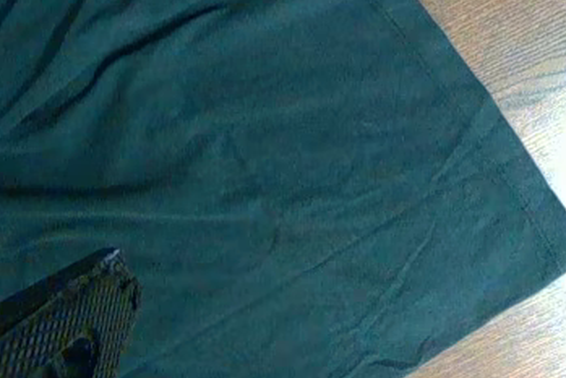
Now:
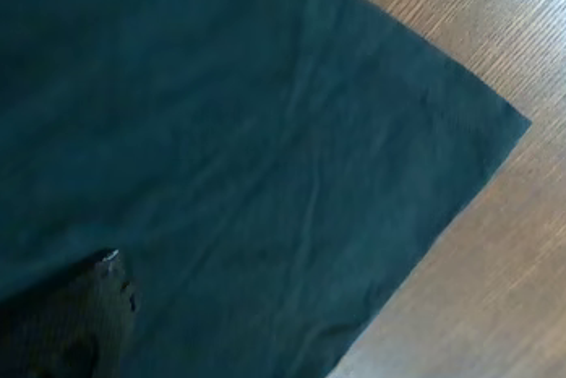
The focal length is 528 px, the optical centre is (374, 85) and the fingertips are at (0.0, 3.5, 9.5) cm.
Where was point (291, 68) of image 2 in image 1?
[449, 150]
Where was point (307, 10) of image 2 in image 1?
[475, 119]
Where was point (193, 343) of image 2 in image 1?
[282, 326]
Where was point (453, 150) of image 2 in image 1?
[529, 252]
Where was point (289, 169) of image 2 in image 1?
[415, 218]
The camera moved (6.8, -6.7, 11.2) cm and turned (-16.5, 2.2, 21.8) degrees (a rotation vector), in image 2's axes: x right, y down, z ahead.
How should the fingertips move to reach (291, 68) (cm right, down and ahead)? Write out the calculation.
Match in image 1: (449, 150)
Lens distortion: small
Without the rotation = (449, 150) rotated by (16.5, -2.2, -21.8) degrees = (420, -29)
Shift in x = 420 - 291 = 129 px
Pixels from centre = 420 - 374 = 46 px
Depth = (focal length · move right - pixels from centre · move ahead) / shift = (528 · 6.8 - 46 · 11.2) / 129 = (3590.4 - 515.2) / 129 = 3075.2 / 129 = 23.8 cm
Right of the camera = (x - centre x) · depth / focal length = (291 - 374) · 23.8 / 528 = -3.7 cm
Down from the camera = (y - centre y) · depth / focal length = (68 - 85) · 23.8 / 528 = -0.8 cm
Offset = (right, down, depth) - fingertips = (-3.7, -0.8, 23.8) - (0.0, 3.5, 9.5) = (-3.7, -4.3, 14.3) cm
Between the fingers? no
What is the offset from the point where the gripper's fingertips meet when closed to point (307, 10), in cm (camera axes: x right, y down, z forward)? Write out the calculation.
Match in image 1: (475, 119)
Lens distortion: small
Without the rotation = (475, 119) rotated by (16.5, -2.2, -21.8) degrees = (434, -69)
Shift in x = 434 - 307 = 127 px
Pixels from centre = 434 - 374 = 60 px
Depth = (focal length · move right - pixels from centre · move ahead) / shift = (528 · 6.8 - 60 · 11.2) / 127 = (3590.4 - 672) / 127 = 2918.4 / 127 = 23.0 cm
Right of the camera = (x - centre x) · depth / focal length = (307 - 374) · 23.0 / 528 = -2.9 cm
Down from the camera = (y - centre y) · depth / focal length = (10 - 85) · 23.0 / 528 = -3.3 cm
Offset = (right, down, depth) - fingertips = (-2.9, -3.3, 23.0) - (0.0, 3.5, 9.5) = (-2.9, -6.8, 13.5) cm
Between the fingers? no
